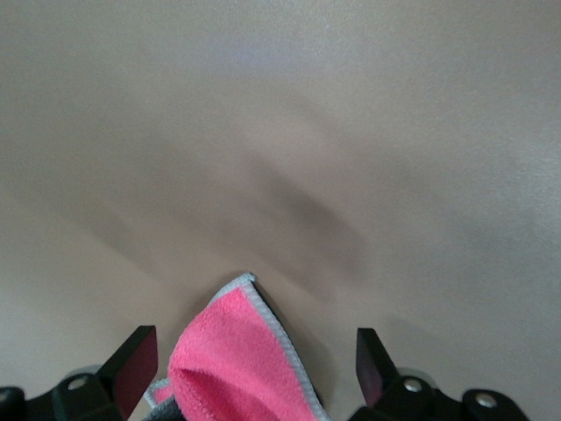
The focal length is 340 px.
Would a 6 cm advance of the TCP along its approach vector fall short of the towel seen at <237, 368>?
No.
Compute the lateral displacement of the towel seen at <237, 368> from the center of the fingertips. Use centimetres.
left by 1.6
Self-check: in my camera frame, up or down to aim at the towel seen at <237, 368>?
down
